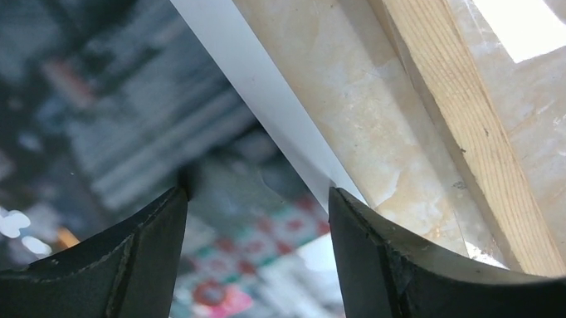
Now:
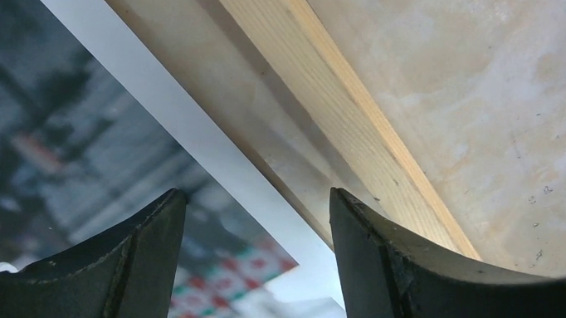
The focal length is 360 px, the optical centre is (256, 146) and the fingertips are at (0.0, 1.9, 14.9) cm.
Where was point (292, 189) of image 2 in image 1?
[343, 143]
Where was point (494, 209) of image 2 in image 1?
[549, 178]
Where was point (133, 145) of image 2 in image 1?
[177, 80]
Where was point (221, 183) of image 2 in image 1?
[268, 131]
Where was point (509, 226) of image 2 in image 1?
[562, 198]
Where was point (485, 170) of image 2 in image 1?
[546, 134]
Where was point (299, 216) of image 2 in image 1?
[346, 174]
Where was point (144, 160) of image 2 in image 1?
[187, 99]
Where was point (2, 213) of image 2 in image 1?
[20, 153]
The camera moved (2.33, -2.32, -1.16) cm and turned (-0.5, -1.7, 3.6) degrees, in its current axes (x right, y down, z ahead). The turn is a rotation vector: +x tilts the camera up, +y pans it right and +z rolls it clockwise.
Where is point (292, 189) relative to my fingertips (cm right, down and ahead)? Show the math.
In image 1: (343, 143)
Lens distortion: small
Corrected for the turn = (343, 143) rotated by (0.5, 1.7, -3.6) degrees = (354, 134)
Shift in x = 354 − 292 = 62 px
Pixels from centre = 354 − 256 = 98 px
Depth = (focal length × move right − pixels from centre × move ahead) / shift = (360 × 2.33 − 98 × (-1.16)) / 62 = (838.8 − (-113.68)) / 62 = 952.48 / 62 = 15.4 cm
Right of the camera = (x − centre x) × depth / focal length = (292 − 256) × 15.4 / 360 = 1.5 cm
Down from the camera = (y − centre y) × depth / focal length = (189 − 146) × 15.4 / 360 = 1.8 cm
Offset = (right, down, depth) − fingertips = (1.5, 1.8, 15.4) − (0.0, 1.9, 14.9) = (1.5, -0.1, 0.5) cm
Between the fingers? yes
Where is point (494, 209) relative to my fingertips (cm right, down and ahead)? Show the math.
In image 1: (549, 178)
Lens distortion: small
Corrected for the turn = (549, 178) rotated by (0.5, 1.7, -3.6) degrees = (568, 156)
Shift in x = 568 − 494 = 74 px
Pixels from centre = 568 − 256 = 312 px
Depth = (focal length × move right − pixels from centre × move ahead) / shift = (360 × 2.33 − 312 × (-1.16)) / 74 = (838.8 − (-361.92)) / 74 = 1200.72 / 74 = 16.2 cm
Right of the camera = (x − centre x) × depth / focal length = (494 − 256) × 16.2 / 360 = 10.7 cm
Down from the camera = (y − centre y) × depth / focal length = (209 − 146) × 16.2 / 360 = 2.8 cm
Offset = (right, down, depth) − fingertips = (10.7, 2.8, 16.2) − (0.0, 1.9, 14.9) = (10.7, 0.9, 1.3) cm
Between the fingers? no
